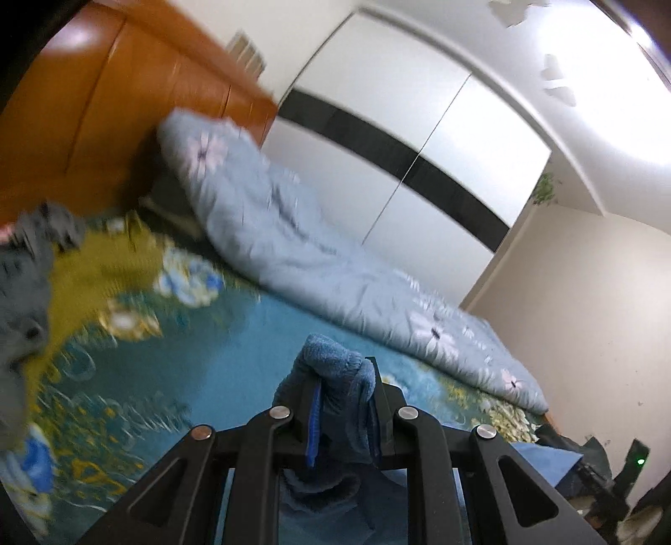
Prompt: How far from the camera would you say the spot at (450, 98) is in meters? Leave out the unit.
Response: 1.39

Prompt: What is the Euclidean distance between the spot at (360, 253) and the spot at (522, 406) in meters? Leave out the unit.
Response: 1.10

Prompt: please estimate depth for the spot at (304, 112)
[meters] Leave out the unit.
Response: 1.49

